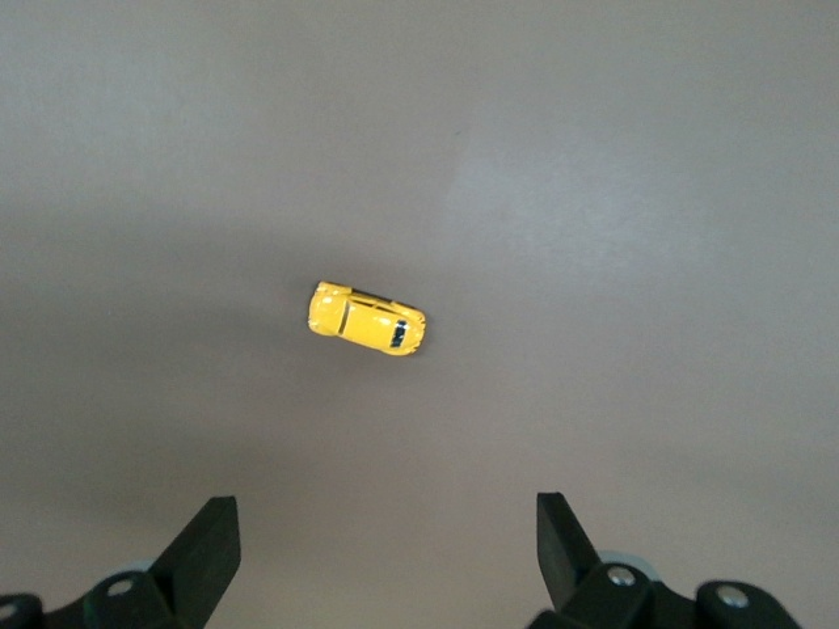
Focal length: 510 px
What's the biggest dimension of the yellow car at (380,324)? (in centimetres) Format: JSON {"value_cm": 10}
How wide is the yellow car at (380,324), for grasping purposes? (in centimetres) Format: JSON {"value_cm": 4}
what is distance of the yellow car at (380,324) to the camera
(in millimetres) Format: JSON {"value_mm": 434}
